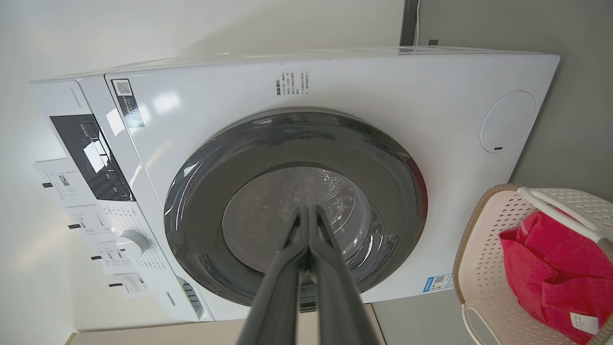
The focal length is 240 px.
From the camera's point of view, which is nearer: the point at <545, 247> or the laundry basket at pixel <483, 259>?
the point at <545, 247>

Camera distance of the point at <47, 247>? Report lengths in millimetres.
1135mm

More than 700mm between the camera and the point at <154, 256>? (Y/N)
N

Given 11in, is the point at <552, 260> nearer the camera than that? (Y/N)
N

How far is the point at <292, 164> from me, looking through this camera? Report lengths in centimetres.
38.7cm

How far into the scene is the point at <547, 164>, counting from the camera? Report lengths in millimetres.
428mm

